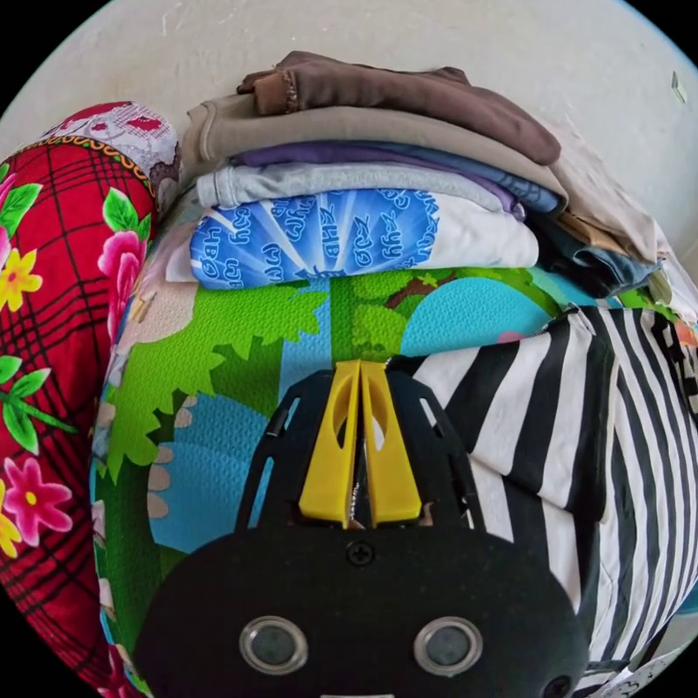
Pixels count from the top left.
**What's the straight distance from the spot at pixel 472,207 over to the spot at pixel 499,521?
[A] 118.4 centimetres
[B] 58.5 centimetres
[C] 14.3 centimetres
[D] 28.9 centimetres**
[D] 28.9 centimetres

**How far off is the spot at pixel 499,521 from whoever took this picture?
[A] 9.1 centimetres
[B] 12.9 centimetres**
[B] 12.9 centimetres

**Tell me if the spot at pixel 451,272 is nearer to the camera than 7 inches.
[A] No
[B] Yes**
[A] No

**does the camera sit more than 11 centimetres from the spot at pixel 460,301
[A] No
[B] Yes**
[B] Yes

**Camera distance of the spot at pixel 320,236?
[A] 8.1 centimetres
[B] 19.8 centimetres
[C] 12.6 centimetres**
[B] 19.8 centimetres

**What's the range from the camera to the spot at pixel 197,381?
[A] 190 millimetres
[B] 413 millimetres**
[A] 190 millimetres

